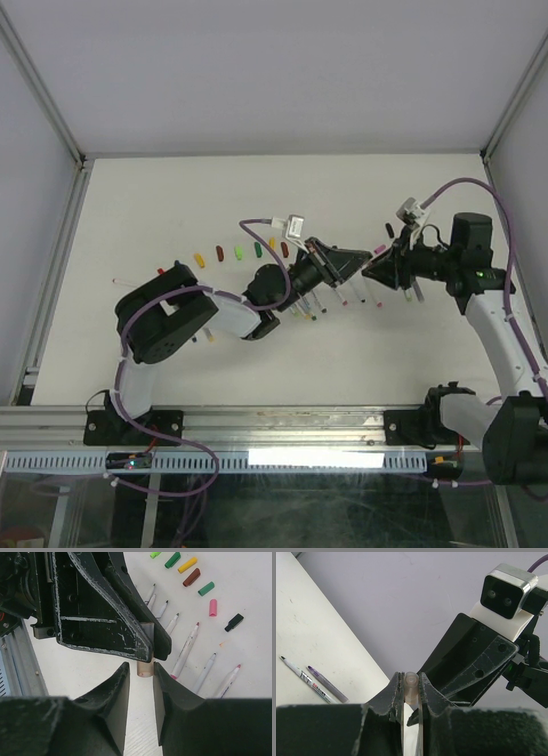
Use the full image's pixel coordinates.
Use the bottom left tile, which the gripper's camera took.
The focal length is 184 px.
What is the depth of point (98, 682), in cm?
35.4
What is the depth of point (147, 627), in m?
0.126
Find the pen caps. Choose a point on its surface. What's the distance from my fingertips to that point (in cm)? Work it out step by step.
Where the fingertips would meet: pixel (141, 666), depth ~ 14.9 cm
Pen caps: pixel (187, 565), depth ~ 37.2 cm
Forward = object depth - fingertip depth = 37.2 - 14.9 = 22.3 cm
Right of the fingertips ~ 9.2 cm
Down from the fingertips ~ -18.0 cm
Total distance = sqrt(forward**2 + right**2 + down**2) = sqrt(22.3**2 + 9.2**2 + (-18.0)**2) = 30.1 cm
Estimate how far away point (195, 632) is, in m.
0.322
